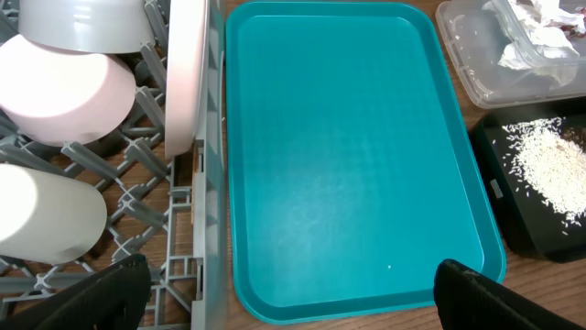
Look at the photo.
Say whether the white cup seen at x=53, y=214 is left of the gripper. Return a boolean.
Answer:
true
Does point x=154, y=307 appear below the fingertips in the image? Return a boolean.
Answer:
True.
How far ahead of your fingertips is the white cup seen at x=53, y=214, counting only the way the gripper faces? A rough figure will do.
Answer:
11 cm or so.
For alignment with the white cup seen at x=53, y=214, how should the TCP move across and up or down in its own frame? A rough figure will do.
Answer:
It's 18 cm to the left and 6 cm down in the gripper's frame.
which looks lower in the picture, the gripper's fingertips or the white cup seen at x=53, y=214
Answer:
The gripper's fingertips are lower in the picture.
